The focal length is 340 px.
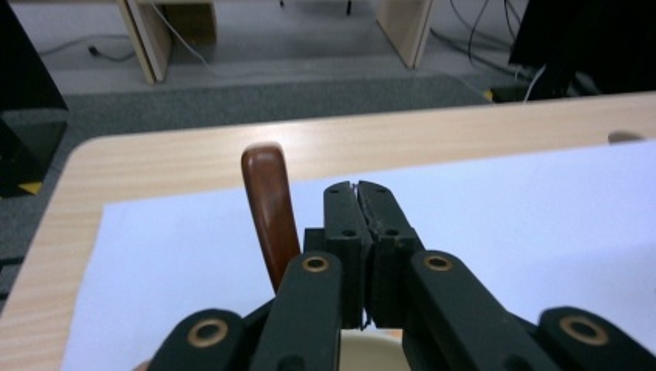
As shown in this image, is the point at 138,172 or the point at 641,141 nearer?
the point at 138,172

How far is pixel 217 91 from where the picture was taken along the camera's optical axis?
1.45 meters

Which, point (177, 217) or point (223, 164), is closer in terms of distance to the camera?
point (177, 217)

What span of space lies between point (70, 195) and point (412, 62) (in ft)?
5.41

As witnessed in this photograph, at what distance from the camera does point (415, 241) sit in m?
0.08

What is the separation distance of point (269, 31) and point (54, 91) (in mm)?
1136

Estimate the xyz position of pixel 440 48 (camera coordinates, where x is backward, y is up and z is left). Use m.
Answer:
(-1.827, 0.753, -0.619)

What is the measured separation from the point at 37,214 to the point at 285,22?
1534 millimetres

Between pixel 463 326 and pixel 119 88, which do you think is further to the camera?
pixel 119 88

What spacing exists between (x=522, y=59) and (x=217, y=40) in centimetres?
145.9

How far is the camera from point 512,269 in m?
0.22

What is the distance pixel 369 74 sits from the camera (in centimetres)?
161.5

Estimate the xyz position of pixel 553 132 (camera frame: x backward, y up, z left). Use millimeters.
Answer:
(-355, 58, -241)

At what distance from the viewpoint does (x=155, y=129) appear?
1265 mm

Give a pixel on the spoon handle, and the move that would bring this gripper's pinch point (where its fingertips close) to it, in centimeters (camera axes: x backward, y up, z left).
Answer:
(271, 206), offset (2.2, 0.2, 2.5)

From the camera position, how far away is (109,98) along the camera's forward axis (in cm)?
137.6

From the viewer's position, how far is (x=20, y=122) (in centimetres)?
123.2

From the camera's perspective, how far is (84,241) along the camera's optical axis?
0.795 feet
